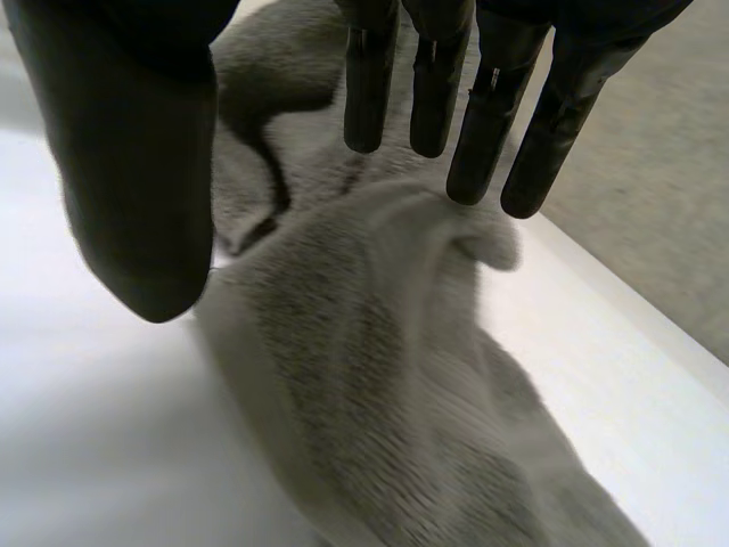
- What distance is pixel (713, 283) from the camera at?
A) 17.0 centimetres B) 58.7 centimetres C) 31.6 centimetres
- B
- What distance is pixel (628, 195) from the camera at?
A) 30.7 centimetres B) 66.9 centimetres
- B
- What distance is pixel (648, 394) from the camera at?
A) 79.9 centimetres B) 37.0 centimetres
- B
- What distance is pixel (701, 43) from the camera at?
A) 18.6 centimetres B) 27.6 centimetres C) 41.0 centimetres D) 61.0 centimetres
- D
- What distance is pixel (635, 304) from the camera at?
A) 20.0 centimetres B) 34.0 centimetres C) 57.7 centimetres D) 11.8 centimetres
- C
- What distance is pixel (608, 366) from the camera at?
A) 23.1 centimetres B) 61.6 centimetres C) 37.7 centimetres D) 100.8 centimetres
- C
